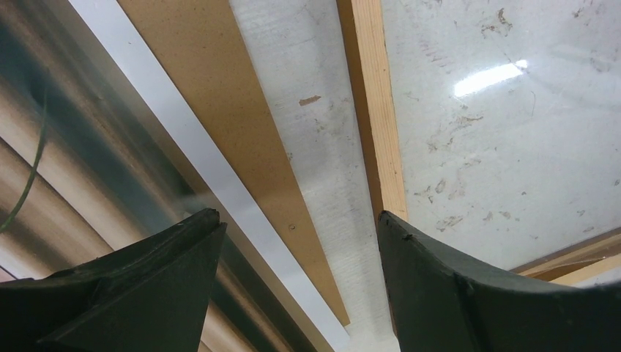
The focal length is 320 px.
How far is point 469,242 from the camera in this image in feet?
0.810

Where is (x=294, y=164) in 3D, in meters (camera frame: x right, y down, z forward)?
(-0.008, -0.009, 0.189)

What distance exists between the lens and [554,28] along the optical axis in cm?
19.7

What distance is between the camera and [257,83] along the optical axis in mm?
166

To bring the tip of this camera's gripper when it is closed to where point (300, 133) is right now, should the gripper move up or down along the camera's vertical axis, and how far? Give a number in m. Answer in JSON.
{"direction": "up", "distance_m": 0.043}

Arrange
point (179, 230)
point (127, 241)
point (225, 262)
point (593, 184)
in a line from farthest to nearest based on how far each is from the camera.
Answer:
point (593, 184) > point (225, 262) > point (127, 241) > point (179, 230)

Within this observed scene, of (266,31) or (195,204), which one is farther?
(195,204)

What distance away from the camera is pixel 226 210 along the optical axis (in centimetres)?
18.6

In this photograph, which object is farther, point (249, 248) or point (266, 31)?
point (249, 248)

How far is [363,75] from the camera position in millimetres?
167

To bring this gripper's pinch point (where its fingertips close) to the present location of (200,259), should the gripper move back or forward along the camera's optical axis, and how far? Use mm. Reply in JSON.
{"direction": "back", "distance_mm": 30}

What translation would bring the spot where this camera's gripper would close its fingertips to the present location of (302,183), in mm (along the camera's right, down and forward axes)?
(1, -15, 46)

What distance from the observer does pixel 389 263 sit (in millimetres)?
126

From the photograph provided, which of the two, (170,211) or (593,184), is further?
(593,184)

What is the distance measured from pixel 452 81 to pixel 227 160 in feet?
0.473

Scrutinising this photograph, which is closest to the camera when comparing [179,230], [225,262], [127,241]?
[179,230]

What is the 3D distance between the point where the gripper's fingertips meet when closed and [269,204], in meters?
0.047

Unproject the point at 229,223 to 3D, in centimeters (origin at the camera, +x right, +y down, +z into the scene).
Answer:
(-4.7, 2.6, 19.0)

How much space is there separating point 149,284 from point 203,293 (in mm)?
45

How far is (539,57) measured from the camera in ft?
0.664

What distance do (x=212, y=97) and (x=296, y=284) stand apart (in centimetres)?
13.4

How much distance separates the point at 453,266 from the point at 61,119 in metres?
0.175

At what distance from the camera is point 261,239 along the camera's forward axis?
19.9 cm

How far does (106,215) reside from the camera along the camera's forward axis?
0.169m

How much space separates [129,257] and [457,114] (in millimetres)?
197

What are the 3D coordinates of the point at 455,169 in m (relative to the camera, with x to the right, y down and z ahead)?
(0.102, -0.007, 0.219)

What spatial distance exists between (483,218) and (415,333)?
0.590 ft
